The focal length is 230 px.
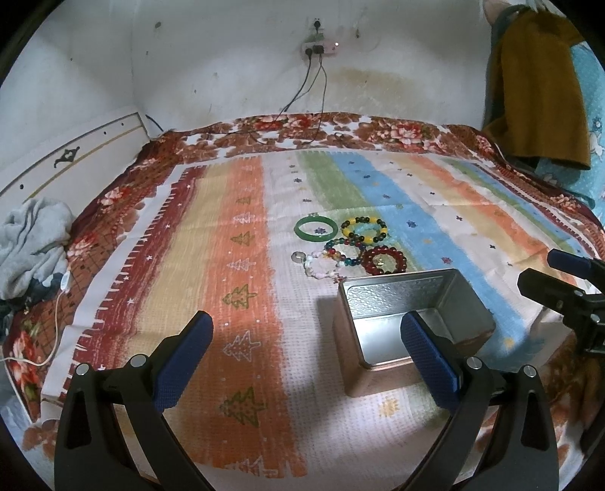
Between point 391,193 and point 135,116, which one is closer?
point 391,193

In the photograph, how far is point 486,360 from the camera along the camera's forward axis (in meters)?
0.19

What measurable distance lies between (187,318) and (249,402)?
0.13 m

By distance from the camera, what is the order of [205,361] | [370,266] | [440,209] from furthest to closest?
[440,209]
[370,266]
[205,361]

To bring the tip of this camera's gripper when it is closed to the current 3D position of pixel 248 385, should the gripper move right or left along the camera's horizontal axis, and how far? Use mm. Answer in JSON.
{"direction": "left", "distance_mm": 54}

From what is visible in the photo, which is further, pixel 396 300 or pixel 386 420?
pixel 396 300

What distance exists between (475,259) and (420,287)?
0.680ft

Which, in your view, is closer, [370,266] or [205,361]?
[205,361]

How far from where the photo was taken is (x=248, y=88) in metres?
0.93

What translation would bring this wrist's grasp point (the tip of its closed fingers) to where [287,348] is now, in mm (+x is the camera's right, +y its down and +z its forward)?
(-20, 68, 94)

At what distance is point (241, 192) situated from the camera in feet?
1.70

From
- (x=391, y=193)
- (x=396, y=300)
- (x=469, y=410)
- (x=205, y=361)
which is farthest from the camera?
(x=391, y=193)

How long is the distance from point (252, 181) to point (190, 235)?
24.6 cm

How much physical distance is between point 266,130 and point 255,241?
30.71 inches

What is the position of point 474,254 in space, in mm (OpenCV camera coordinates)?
(309, 10, 346)

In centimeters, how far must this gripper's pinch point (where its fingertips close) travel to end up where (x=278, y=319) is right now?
13.3

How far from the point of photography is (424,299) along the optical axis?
9.65 inches

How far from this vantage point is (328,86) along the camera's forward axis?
3.159 ft

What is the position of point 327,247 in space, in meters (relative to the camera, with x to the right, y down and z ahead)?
(0.033, -0.002, 0.360)

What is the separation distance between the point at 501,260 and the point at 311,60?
1148mm

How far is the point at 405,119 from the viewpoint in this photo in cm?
103.3

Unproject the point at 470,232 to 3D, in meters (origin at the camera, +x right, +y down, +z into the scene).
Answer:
(0.347, -0.035, 0.402)

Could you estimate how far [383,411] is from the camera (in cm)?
17.2

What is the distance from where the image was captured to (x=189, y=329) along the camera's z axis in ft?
0.28

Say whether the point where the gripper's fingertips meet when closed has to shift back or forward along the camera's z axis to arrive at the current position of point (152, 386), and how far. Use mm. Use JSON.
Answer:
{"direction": "back", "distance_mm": 77}

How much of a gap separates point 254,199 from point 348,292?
1.124 feet

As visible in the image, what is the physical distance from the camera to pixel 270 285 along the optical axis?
294mm
